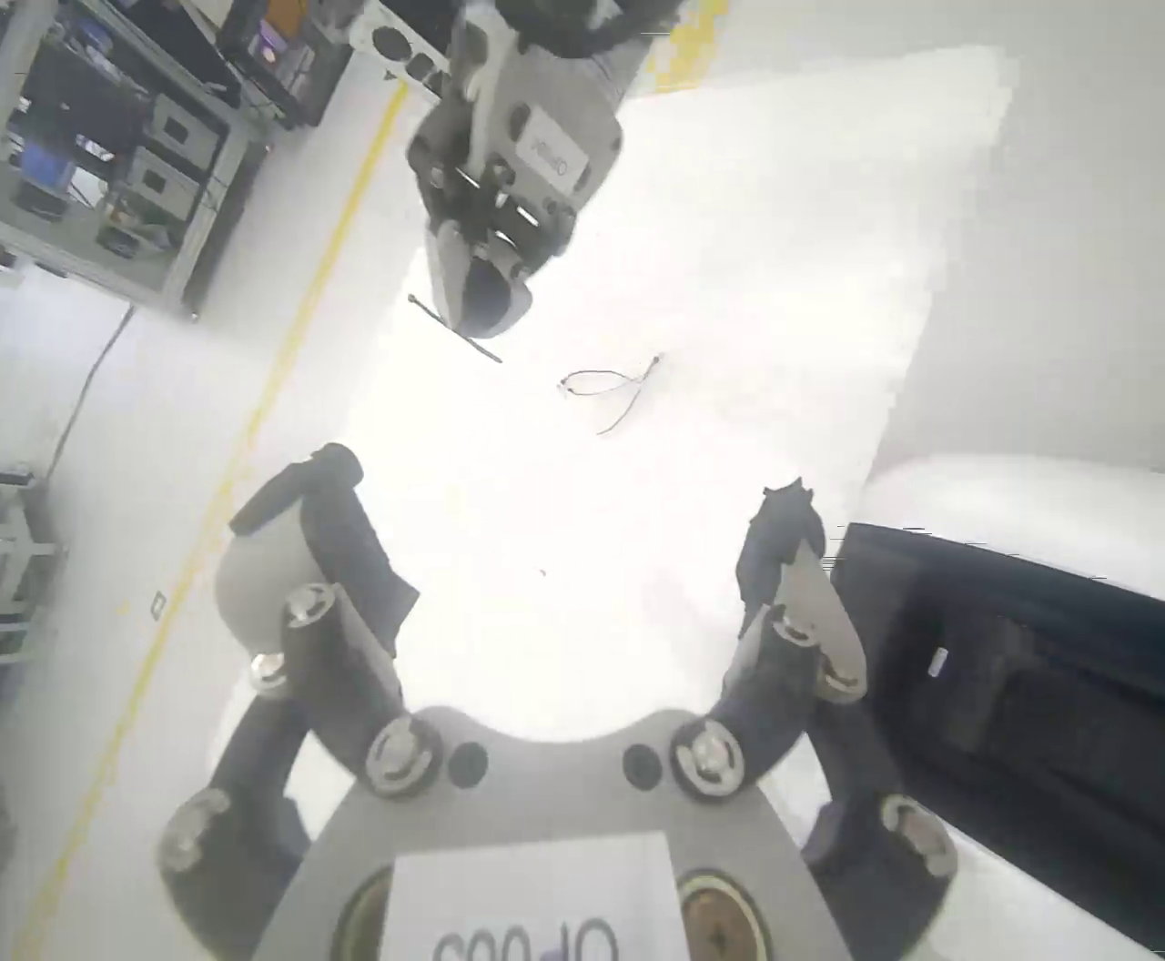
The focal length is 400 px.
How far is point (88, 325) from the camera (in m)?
3.233
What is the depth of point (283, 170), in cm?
238.1
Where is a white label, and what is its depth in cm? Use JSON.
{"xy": [596, 899], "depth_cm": 4.6}
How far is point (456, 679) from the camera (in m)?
0.411
